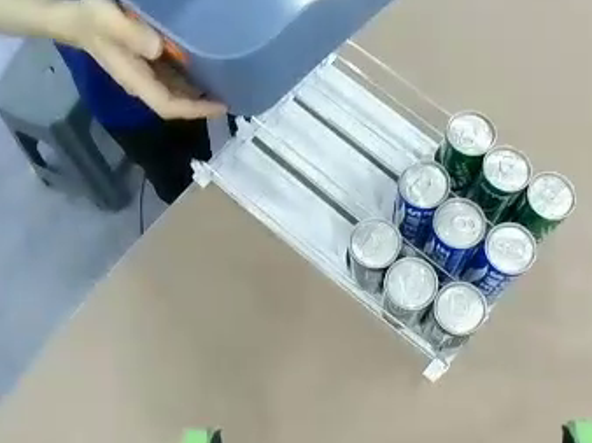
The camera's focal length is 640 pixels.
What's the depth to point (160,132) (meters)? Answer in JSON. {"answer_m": 0.913}
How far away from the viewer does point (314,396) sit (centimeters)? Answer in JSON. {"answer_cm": 68.5}
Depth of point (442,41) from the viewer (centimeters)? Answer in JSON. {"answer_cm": 81.8}
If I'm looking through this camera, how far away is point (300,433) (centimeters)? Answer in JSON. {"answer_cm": 67.3}
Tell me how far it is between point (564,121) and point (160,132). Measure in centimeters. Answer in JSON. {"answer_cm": 56.9}
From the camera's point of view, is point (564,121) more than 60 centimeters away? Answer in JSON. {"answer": true}
